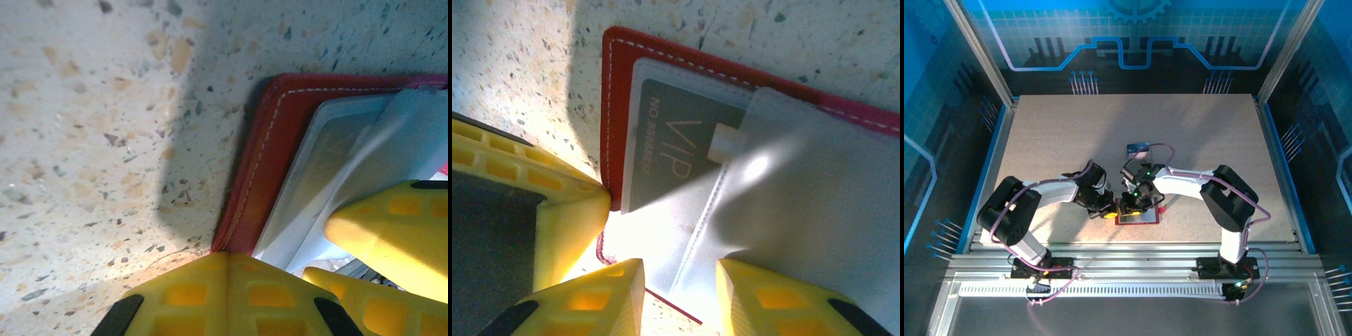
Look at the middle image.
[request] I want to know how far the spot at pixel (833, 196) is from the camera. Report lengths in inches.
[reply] 2.4
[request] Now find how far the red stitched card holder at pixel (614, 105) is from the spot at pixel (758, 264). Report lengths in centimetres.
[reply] 6.5
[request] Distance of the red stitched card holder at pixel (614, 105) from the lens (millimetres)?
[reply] 84
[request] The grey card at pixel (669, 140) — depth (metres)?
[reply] 0.077
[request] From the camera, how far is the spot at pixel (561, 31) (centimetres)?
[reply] 8.8
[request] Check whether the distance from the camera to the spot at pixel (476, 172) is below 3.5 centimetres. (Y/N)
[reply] N.
